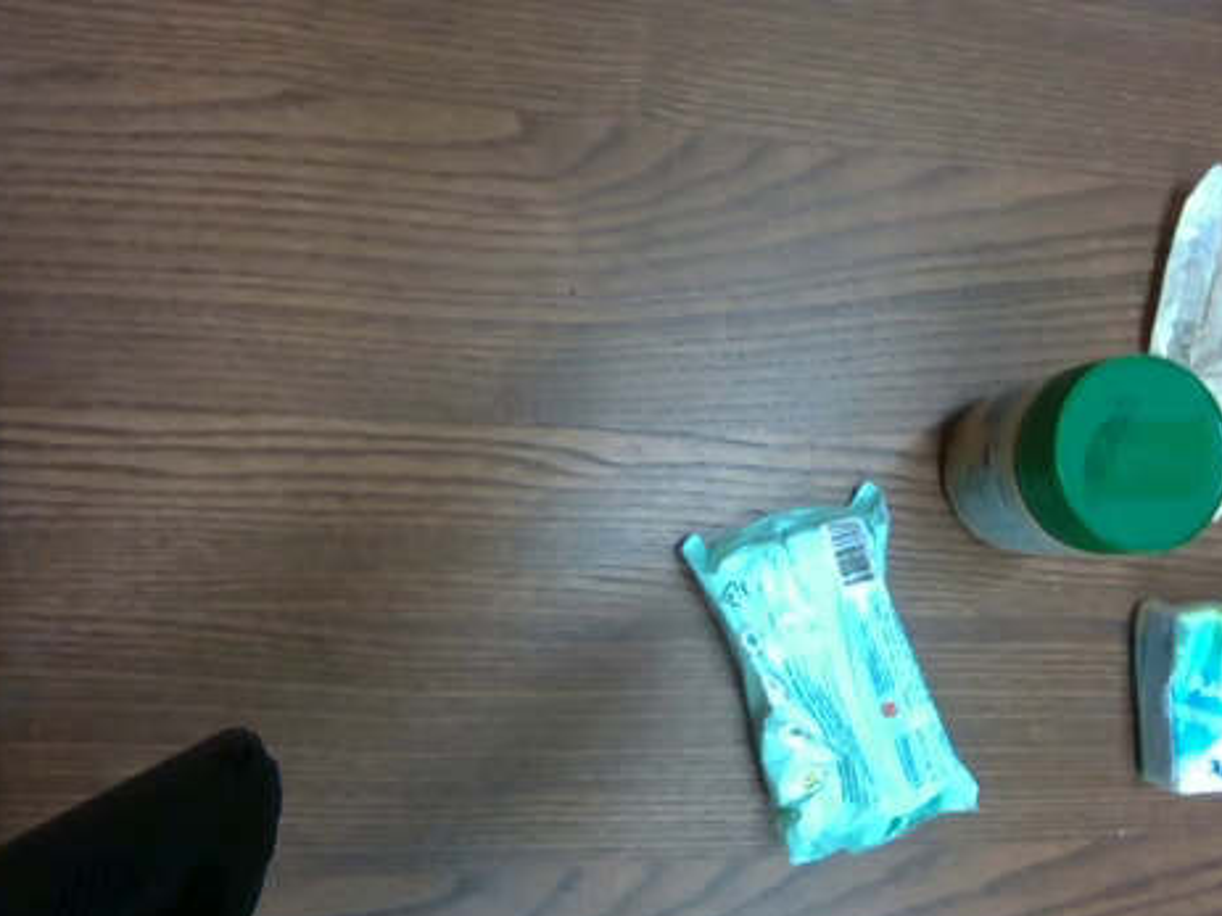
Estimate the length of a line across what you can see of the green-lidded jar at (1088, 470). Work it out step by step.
Physical size ≈ 6.1 cm
Opposite edges: (1088, 365), (1088, 553)
Size in pixels = 553 - 365 = 188 px
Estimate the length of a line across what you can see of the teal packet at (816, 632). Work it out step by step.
Physical size ≈ 12.4 cm
Opposite edges: (779, 516), (885, 840)
Size in pixels = √((885 - 779)² + (840 - 516)²) = 341 px
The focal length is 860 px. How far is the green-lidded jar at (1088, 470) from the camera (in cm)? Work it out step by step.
Depth = focal length × physical size / size in pixels = 860 × 6.1 / 188 = 27.9 cm
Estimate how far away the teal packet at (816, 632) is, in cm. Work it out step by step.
Depth = focal length × physical size / size in pixels = 860 × 12.4 / 341 = 31.3 cm
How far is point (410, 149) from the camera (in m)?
0.322
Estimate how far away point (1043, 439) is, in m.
0.278
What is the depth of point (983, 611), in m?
0.352
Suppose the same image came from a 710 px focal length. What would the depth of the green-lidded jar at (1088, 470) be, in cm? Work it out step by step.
Depth = focal length × physical size / size in pixels = 710 × 6.1 / 188 = 23.0 cm
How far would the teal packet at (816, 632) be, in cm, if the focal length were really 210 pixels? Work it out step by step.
Depth = focal length × physical size / size in pixels = 210 × 12.4 / 341 = 7.6 cm
